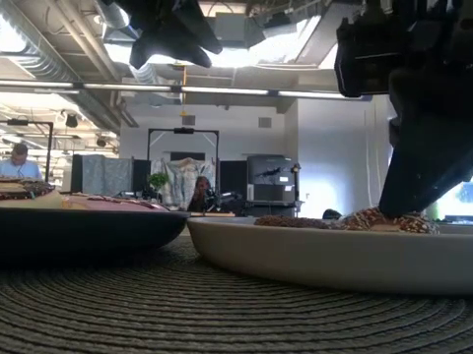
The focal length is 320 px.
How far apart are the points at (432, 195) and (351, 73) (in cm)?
10.1
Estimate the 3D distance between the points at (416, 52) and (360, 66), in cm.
3.9
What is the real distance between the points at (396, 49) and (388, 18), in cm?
2.1
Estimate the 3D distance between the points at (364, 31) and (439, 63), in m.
0.06
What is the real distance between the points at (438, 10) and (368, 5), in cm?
5.7
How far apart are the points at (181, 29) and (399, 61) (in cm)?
23.0
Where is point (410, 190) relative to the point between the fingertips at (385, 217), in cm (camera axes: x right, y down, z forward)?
0.4, -1.7, -1.8
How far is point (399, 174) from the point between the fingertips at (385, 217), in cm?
3.0
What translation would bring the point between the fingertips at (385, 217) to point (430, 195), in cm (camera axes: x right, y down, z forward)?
3.1, -1.3, 0.5
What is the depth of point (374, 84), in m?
0.24
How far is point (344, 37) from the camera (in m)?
0.22
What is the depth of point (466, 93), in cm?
15.9
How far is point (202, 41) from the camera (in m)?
0.37
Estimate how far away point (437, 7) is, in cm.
15.6
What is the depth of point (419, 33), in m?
0.20
